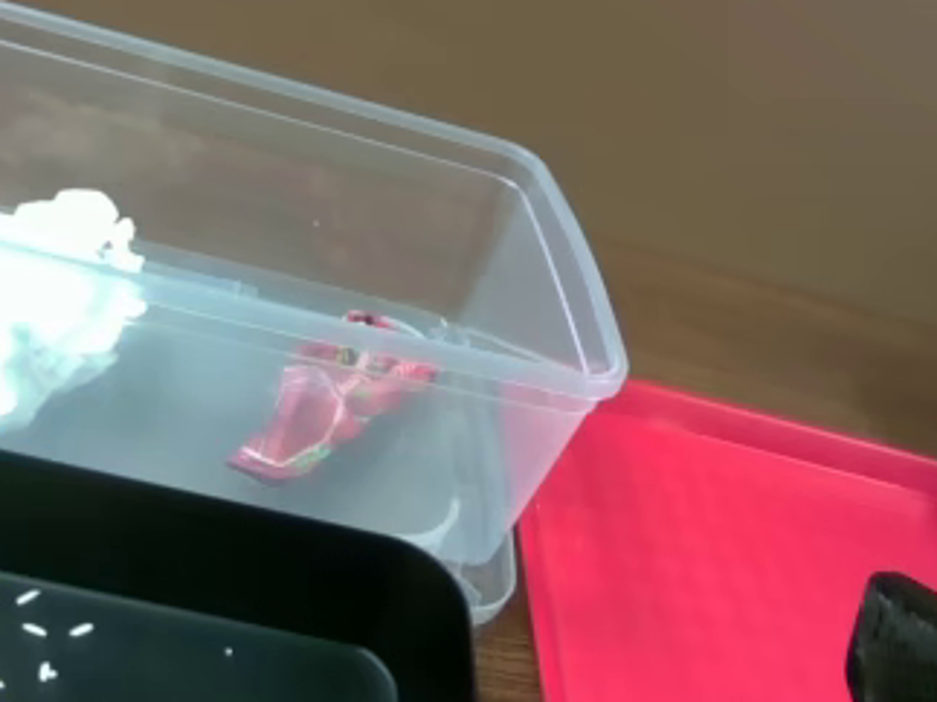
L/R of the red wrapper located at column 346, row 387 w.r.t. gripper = Left.
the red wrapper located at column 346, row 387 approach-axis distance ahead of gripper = 16.9 cm.
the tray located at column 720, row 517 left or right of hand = Right.
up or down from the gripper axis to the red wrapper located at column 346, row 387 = Down.
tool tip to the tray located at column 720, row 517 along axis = 26.1 cm.
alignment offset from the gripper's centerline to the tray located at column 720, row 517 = 14.3 cm to the right, 20.3 cm down.
